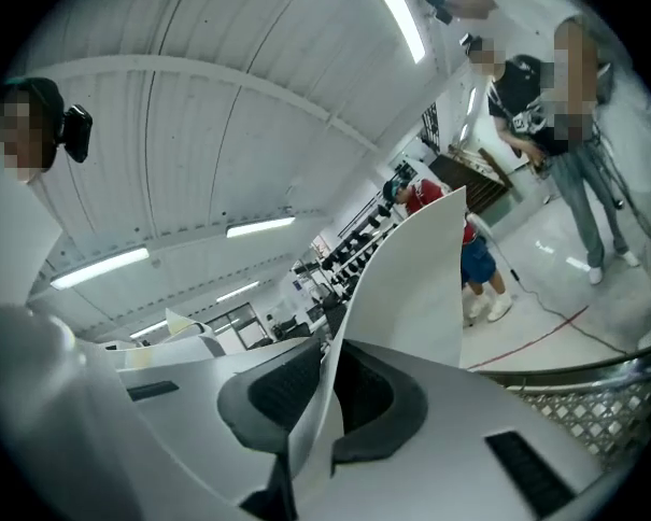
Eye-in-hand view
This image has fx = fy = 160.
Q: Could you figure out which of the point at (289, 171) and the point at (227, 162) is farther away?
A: the point at (289, 171)
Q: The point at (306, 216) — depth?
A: approx. 3.68 m
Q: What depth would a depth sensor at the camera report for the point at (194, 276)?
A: approx. 2.82 m
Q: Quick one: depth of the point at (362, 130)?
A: approx. 2.31 m
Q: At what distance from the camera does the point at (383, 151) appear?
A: approx. 2.79 m
